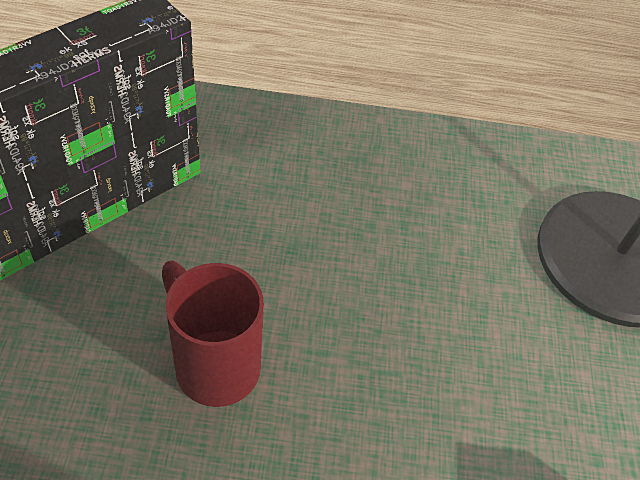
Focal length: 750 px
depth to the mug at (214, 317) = 62.0 centimeters
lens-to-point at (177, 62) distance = 62.2 centimeters
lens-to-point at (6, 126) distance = 54.7 centimeters
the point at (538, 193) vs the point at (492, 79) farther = the point at (492, 79)
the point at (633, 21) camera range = 246.8 centimeters
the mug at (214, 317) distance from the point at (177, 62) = 21.4 centimeters
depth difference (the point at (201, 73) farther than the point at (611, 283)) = 145.3 centimeters
